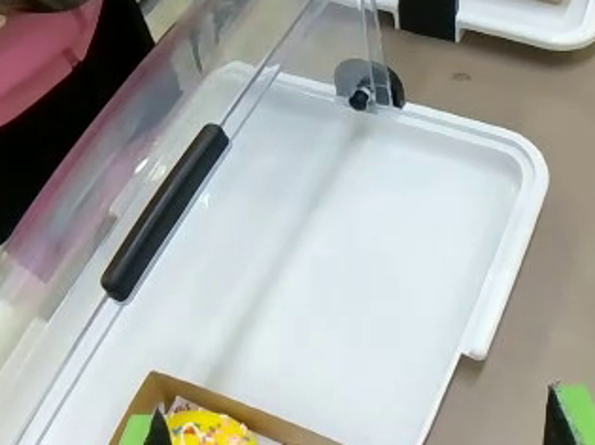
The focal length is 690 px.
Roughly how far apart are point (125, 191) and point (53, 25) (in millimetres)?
384

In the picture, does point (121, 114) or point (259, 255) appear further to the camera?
point (259, 255)

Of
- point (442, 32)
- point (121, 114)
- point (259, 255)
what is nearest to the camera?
point (121, 114)

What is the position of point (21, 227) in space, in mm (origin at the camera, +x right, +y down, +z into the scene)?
(-147, 3, 343)

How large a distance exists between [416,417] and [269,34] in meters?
0.252

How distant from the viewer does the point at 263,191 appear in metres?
0.535

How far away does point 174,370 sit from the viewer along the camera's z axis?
0.468m

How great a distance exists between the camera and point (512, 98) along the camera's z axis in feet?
1.801

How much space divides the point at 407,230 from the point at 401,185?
4.1 cm

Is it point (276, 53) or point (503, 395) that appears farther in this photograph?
point (503, 395)

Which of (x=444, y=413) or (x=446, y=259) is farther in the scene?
(x=446, y=259)

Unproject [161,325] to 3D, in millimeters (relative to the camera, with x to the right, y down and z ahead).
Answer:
(-100, 75, 490)

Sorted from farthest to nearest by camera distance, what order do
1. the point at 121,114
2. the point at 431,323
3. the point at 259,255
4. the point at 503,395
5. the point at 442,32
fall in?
the point at 442,32 > the point at 259,255 > the point at 431,323 > the point at 503,395 > the point at 121,114

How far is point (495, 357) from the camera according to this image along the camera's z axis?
0.437m

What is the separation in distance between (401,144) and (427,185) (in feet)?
0.144

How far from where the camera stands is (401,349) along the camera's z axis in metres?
0.448

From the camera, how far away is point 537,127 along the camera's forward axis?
20.85 inches

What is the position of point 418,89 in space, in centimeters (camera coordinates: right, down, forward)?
(10.3, -11.4, 57.2)

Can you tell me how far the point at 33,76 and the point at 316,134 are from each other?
307mm

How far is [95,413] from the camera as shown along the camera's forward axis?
0.461 metres

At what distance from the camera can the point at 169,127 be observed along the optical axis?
1.113ft

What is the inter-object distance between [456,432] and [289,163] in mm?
249

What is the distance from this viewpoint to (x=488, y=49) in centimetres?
58.4
